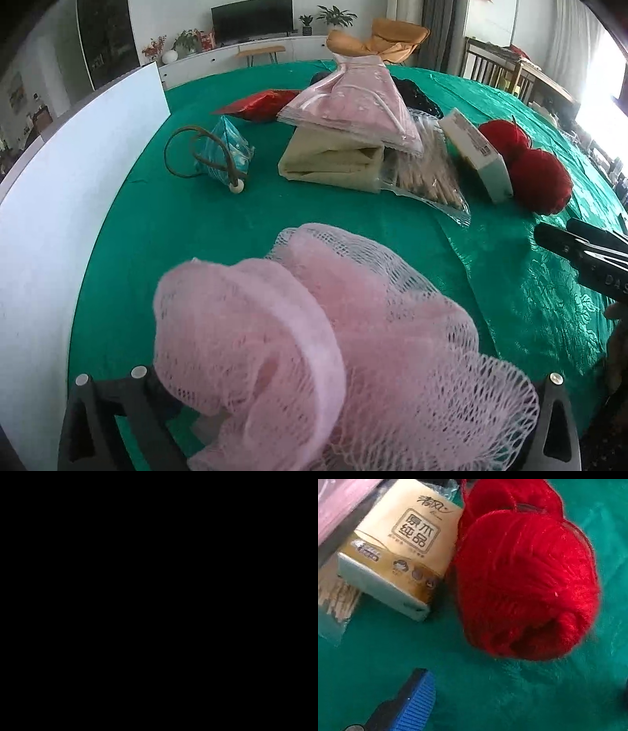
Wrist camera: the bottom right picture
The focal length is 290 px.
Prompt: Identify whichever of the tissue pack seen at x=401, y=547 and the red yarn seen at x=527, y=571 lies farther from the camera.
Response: The tissue pack

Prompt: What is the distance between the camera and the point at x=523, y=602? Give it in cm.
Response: 9.4 cm

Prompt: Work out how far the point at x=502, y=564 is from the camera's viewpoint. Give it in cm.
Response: 9.7 cm

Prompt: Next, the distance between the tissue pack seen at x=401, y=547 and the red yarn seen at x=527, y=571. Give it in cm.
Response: 7.2 cm

